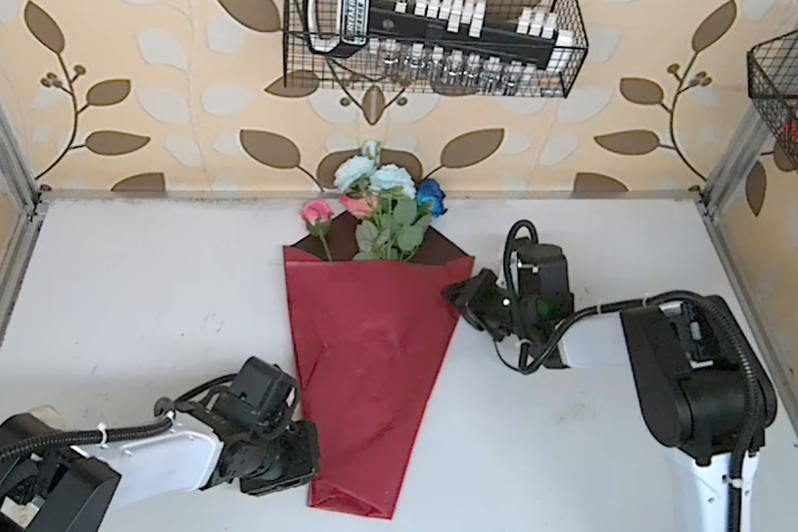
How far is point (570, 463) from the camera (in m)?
0.94
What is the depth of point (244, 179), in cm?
123.7
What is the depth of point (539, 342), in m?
0.86
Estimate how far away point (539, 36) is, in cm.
83.9
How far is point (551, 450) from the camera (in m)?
0.94
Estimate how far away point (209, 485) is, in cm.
67.1
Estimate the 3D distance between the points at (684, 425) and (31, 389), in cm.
82.3
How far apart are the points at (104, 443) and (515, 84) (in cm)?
65.0
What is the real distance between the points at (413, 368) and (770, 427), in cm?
46.5
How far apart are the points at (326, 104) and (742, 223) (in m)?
0.72
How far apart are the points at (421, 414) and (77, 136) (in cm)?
71.0
